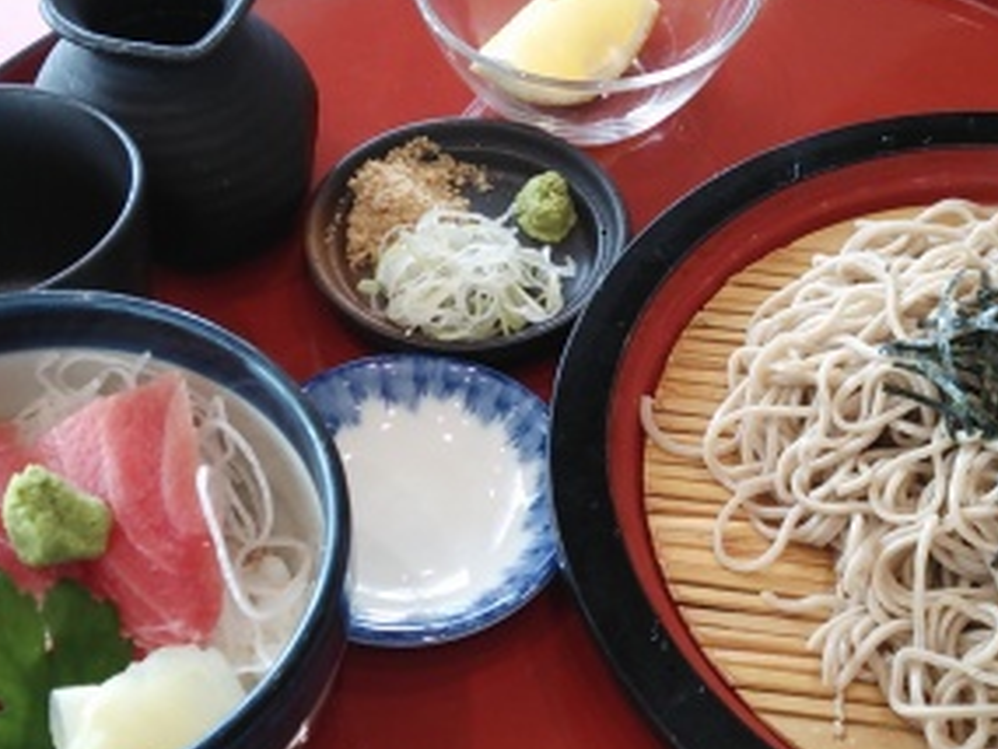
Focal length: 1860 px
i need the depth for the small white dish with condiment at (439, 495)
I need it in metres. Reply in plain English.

The small white dish with condiment at (439, 495) is at a depth of 0.424 metres.

